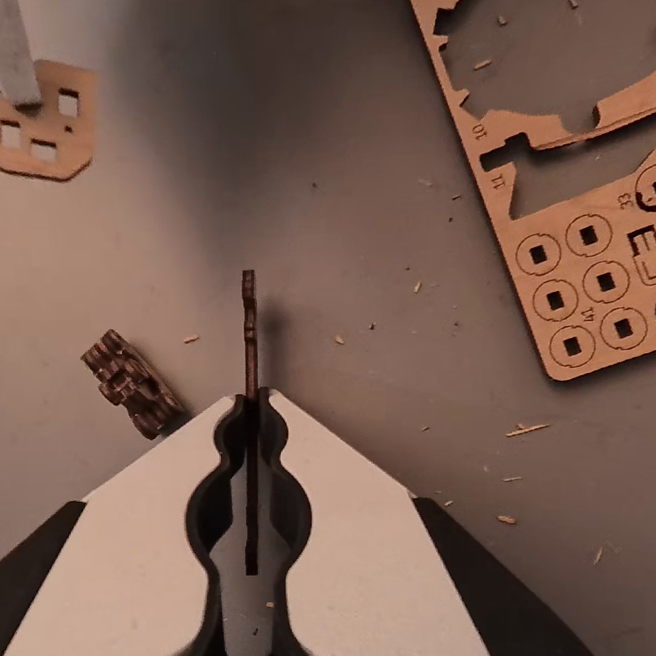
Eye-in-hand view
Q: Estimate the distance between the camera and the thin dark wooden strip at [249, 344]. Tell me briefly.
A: I'd estimate 14.7 cm.
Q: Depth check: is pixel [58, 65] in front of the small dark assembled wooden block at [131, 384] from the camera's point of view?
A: Yes
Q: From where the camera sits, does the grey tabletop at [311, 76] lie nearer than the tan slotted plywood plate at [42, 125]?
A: No
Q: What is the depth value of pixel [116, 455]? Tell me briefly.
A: Roughly 15.2 cm.
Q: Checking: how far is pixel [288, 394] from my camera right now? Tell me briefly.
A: About 15.3 cm from the camera.
